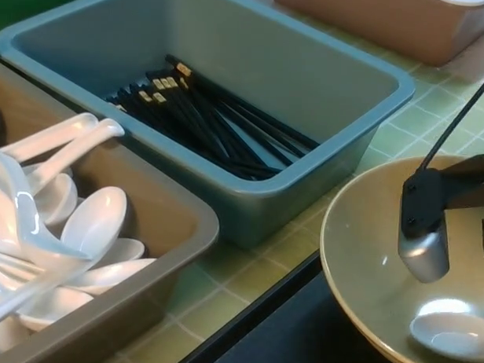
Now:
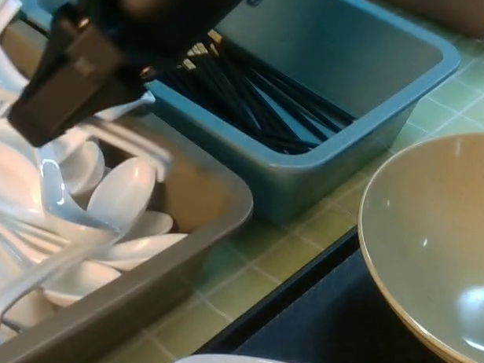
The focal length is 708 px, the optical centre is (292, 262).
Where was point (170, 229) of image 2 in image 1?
[141, 254]
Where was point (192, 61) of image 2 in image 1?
[163, 94]
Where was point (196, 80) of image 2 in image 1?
[166, 112]
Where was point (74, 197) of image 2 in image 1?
[48, 227]
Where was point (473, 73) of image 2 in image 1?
[432, 99]
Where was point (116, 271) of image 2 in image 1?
[88, 295]
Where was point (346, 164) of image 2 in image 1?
[311, 189]
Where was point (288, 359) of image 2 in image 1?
out of view
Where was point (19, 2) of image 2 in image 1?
out of view
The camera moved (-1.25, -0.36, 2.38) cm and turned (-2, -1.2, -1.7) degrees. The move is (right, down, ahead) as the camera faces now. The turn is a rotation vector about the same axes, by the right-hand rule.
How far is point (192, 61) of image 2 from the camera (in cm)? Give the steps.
In image 1: (163, 94)
Lens distortion: small
With the camera's turn undone = (163, 94) rotated by (2, 1.2, 1.7) degrees = (183, 65)
Shift in x = 183 - 192 = -9 px, too small to triangulate
Estimated depth ≈ 70.8 cm
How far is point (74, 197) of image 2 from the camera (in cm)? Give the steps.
In image 1: (48, 227)
Lens distortion: small
With the camera's turn undone = (48, 227) rotated by (2, 1.2, 1.7) degrees = (65, 196)
Shift in x = 65 - 74 = -9 px, too small to triangulate
Estimated depth ≈ 47.2 cm
